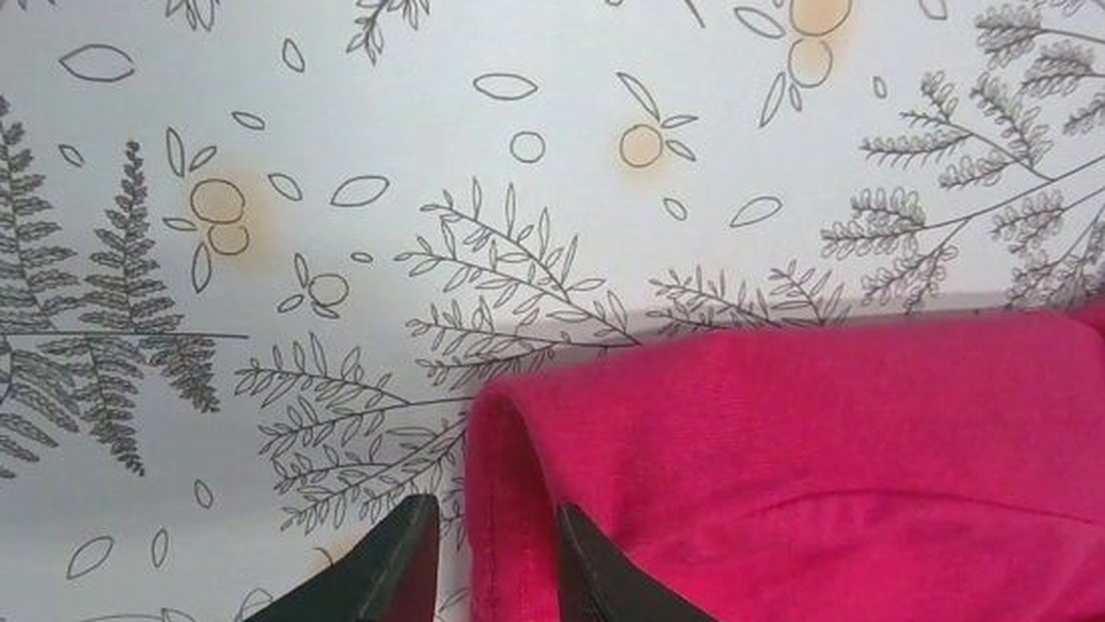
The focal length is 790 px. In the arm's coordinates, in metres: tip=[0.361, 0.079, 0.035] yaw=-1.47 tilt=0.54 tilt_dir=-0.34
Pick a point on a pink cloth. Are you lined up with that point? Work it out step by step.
Pink cloth: pixel (925, 484)
Going straight down, the gripper lands at: (478, 491)
Offset right in the image ≈ 0.099 m
Offset up in the image ≈ -0.006 m
Image right, in the arm's axes = (cos(yaw), sin(yaw)) = (cos(-1.47), sin(-1.47)) = (0.101, -0.995)
Image up, in the arm's axes = (-sin(yaw), cos(yaw)) = (0.995, 0.101)
Move = offset right × image right + offset up × image up = 0.099 × (0.101, -0.995) + (-0.006) × (0.995, 0.101) = (0.004, -0.099) m
New position = tip + move = (0.361, 0.079) + (0.004, -0.099) = (0.365, -0.020) m
Distance to move = √(0.004² + (-0.099)²) = 0.099 m
Lined up (within 0.02 m)? 0.099 ≥ 0.02, so no
